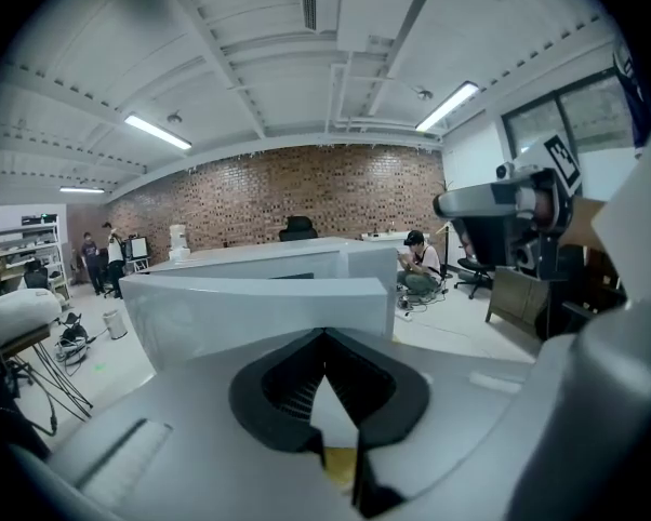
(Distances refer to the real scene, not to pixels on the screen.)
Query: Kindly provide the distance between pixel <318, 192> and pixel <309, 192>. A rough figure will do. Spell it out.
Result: Fifteen centimetres
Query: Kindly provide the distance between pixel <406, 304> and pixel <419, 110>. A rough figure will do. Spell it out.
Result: Three hundred fourteen centimetres
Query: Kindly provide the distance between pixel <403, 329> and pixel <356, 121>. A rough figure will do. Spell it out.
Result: Two hundred ninety-seven centimetres
